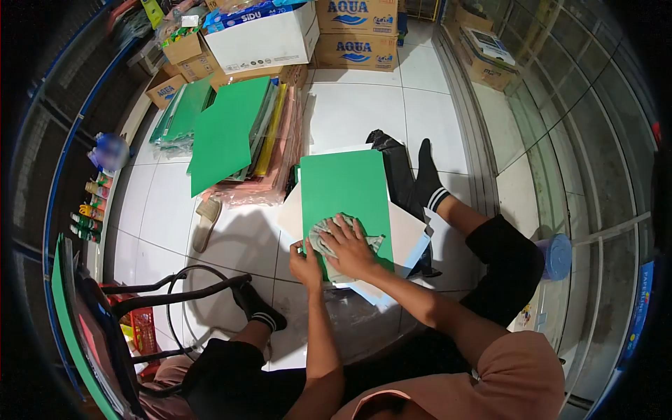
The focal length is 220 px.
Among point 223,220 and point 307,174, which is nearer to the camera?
point 307,174

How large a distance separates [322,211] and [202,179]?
341mm

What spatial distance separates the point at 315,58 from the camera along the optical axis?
2.661 feet

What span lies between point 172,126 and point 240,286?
725mm

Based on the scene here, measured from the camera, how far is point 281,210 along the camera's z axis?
0.580 m

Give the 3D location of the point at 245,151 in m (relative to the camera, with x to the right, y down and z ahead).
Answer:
(-0.232, -0.122, 0.491)

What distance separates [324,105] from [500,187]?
0.698 metres

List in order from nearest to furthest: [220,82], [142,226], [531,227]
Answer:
[531,227] → [220,82] → [142,226]

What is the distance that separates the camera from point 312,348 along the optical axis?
0.343 m

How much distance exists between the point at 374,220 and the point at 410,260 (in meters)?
0.132

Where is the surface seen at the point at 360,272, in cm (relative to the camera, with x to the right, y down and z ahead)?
(4.6, 15.0, 43.5)

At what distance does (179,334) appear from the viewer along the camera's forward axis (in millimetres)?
534

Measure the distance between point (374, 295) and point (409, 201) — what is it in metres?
0.285

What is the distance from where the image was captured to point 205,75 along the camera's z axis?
2.529 ft

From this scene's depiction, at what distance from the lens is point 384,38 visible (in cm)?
66.7

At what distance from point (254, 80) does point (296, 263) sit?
0.558 meters

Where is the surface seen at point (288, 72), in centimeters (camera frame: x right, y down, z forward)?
(-18.2, -46.5, 66.3)

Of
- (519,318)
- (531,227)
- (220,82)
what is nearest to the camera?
(519,318)

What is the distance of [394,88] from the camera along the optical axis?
0.809 m

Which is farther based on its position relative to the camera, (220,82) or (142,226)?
(142,226)

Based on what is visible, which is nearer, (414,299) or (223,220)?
(414,299)

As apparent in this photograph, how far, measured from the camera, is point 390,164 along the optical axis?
25.39 inches

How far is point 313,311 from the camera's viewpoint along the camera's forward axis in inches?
15.73
